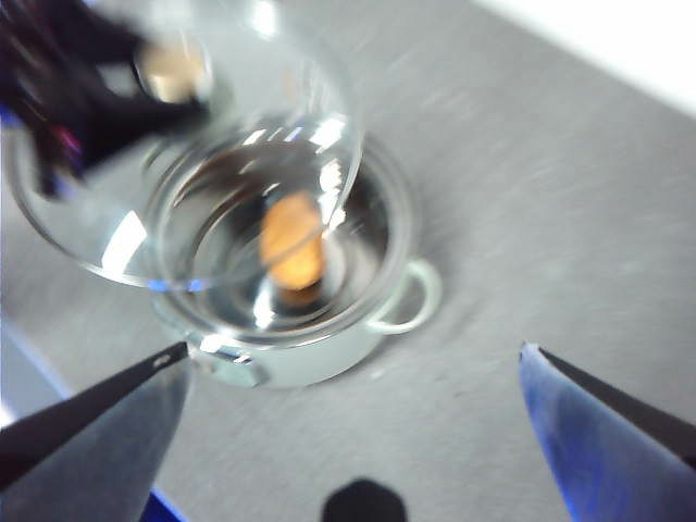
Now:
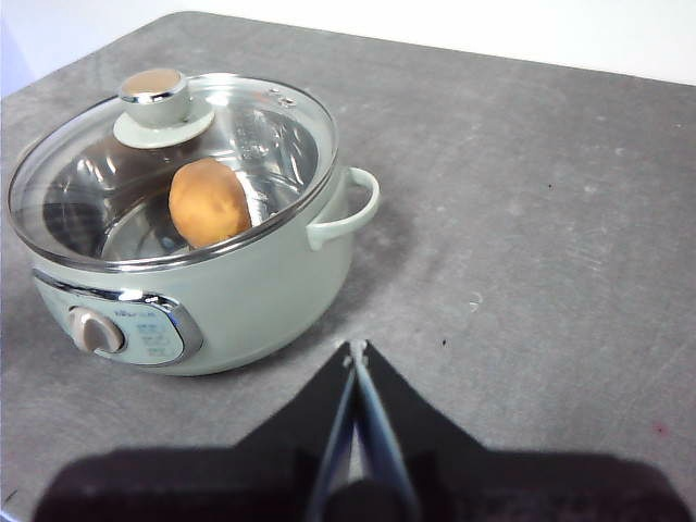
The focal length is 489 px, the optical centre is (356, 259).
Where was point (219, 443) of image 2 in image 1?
[274, 437]
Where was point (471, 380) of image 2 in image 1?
[471, 434]
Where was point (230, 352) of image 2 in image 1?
[293, 383]
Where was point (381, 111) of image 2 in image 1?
[461, 116]
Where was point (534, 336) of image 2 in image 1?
hidden
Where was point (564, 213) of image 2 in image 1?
[597, 289]
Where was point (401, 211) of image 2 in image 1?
[456, 249]
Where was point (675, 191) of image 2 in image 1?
out of view
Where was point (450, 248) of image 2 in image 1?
[487, 302]
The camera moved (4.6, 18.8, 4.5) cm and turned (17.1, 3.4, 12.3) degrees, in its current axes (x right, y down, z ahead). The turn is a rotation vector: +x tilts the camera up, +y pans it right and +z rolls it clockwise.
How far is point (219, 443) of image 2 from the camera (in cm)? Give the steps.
Same point in image 1: (274, 437)
Lens distortion: small
Without the rotation = (274, 437) rotated by (-17.1, -3.4, -12.3) degrees = (291, 652)
Shift in y = 652 - 443 = 209 px
Pixels from centre = 652 - 259 = 393 px
Depth = (focal length * move down - pixels from centre * move ahead) / shift = (489 * 18.8 - 393 * 4.5) / 209 = (9193.2 - 1768.5) / 209 = 7424.7 / 209 = 35.5 cm
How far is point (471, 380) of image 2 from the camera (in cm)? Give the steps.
Same point in image 1: (471, 434)
Lens distortion: small
Without the rotation = (471, 434) rotated by (-17.1, -3.4, -12.3) degrees = (514, 586)
Shift in y = 586 - 380 = 206 px
Pixels from centre = 586 - 259 = 327 px
Depth = (focal length * move down - pixels from centre * move ahead) / shift = (489 * 18.8 - 327 * 4.5) / 206 = (9193.2 - 1471.5) / 206 = 7721.7 / 206 = 37.5 cm
